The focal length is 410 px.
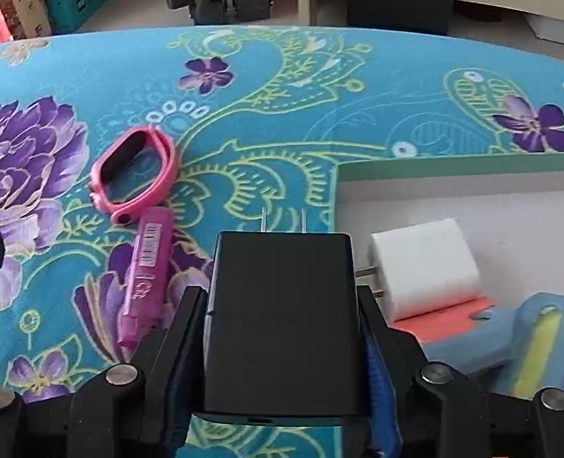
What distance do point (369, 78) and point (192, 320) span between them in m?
0.239

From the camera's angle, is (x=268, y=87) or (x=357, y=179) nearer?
(x=357, y=179)

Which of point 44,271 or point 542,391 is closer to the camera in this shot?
point 542,391

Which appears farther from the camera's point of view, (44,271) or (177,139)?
(177,139)

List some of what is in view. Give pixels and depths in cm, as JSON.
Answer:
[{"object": "white charger", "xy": [423, 267], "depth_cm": 17.0}, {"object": "black plug adapter", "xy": [282, 321], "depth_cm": 9.8}, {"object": "purple marker", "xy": [141, 288], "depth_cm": 19.5}, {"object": "teal-rimmed white tray", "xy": [510, 167], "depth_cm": 20.6}, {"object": "pink wristband", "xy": [135, 177], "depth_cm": 24.6}]

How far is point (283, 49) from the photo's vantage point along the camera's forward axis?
30.4 cm

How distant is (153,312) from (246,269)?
0.344 ft

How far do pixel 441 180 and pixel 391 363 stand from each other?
0.509 feet

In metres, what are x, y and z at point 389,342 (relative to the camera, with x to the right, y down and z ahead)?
(0.024, 0.026, 0.090)

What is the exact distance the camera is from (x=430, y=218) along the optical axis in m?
0.215

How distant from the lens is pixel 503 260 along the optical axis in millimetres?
196

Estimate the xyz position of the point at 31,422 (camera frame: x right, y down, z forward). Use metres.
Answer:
(-0.050, 0.041, 0.065)

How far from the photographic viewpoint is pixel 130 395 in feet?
0.237

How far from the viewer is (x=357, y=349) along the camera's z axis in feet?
0.309

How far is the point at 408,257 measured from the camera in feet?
0.572

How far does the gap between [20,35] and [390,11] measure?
121.4 cm

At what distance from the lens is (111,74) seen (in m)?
0.310

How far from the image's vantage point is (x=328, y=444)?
0.514 ft
